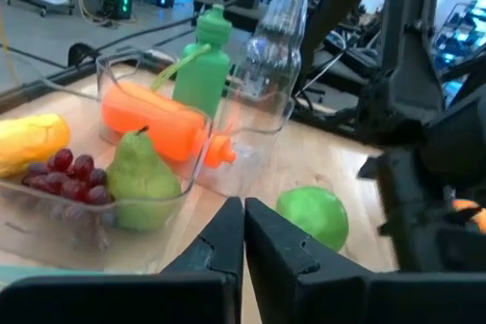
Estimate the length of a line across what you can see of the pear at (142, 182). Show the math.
True size ~ 9.7 cm
Edge pixels: (130, 132), (154, 228)
Apparent size = sqrt((154 - 130)**2 + (228 - 132)**2) = 99 px
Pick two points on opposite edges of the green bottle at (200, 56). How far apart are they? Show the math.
True size ~ 6.8 cm
Edge pixels: (182, 51), (229, 66)
Apparent size = sqrt((229 - 182)**2 + (66 - 51)**2) = 49 px
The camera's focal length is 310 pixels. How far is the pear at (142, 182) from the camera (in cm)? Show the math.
Distance from the camera = focal length * true size / apparent size = 310 * 9.7 / 99 = 30.4 cm
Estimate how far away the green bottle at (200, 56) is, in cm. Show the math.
Distance from the camera = focal length * true size / apparent size = 310 * 6.8 / 49 = 43.0 cm
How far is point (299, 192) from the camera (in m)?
0.328
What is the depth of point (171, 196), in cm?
30.1
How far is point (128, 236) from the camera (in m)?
0.309
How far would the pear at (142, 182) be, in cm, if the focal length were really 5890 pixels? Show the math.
Distance from the camera = focal length * true size / apparent size = 5890 * 9.7 / 99 = 577.1 cm
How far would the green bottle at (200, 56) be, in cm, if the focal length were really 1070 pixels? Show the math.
Distance from the camera = focal length * true size / apparent size = 1070 * 6.8 / 49 = 148.5 cm
